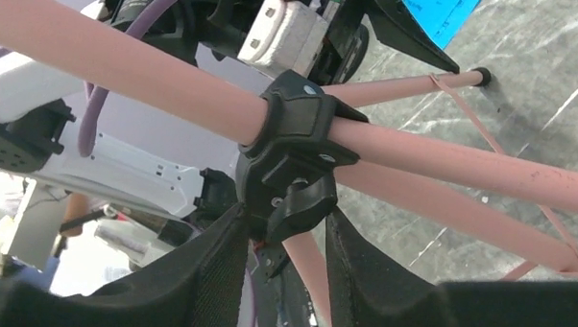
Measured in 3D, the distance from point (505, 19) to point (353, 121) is 35 centimeters.
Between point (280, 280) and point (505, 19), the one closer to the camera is point (505, 19).
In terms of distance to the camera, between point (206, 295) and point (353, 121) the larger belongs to point (353, 121).
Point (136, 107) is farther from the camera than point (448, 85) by 44 centimeters.
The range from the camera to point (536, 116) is 35 centimeters.
